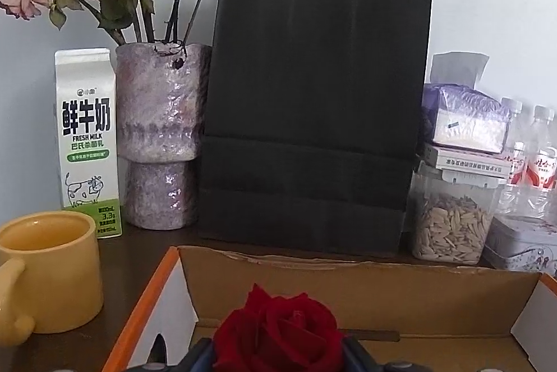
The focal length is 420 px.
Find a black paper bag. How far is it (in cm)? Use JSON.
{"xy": [309, 116], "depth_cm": 46.9}
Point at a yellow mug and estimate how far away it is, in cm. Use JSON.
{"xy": [49, 279], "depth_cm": 28.6}
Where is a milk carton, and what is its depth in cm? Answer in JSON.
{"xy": [88, 141], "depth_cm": 43.7}
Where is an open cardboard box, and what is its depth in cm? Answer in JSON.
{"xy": [360, 285], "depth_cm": 32.7}
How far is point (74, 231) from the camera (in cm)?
34.7
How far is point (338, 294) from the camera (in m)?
0.330
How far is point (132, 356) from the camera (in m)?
0.199
